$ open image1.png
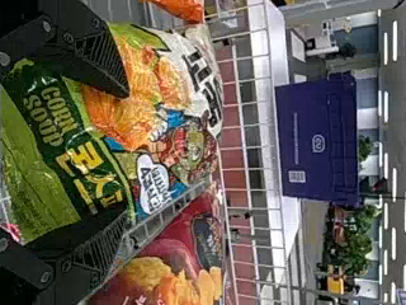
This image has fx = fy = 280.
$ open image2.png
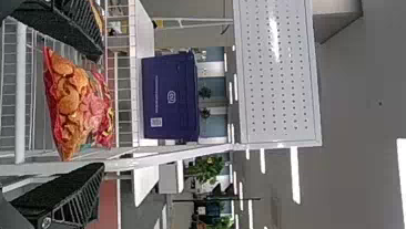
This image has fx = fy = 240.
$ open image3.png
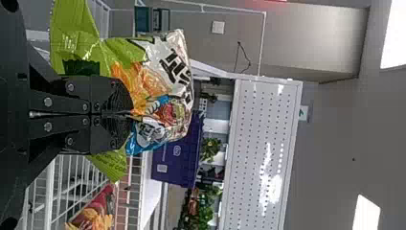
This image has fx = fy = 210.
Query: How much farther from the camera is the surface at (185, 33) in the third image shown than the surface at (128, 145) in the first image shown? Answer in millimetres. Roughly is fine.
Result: 2102 mm.
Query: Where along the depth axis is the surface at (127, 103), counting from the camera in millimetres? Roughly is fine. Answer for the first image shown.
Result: 178 mm.
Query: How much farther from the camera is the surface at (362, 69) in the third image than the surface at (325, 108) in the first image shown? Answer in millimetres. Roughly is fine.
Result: 1094 mm.
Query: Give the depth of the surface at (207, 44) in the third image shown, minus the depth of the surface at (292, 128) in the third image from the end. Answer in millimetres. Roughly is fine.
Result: 1126 mm.
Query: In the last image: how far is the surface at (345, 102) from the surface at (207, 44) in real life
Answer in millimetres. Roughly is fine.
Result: 1707 mm.
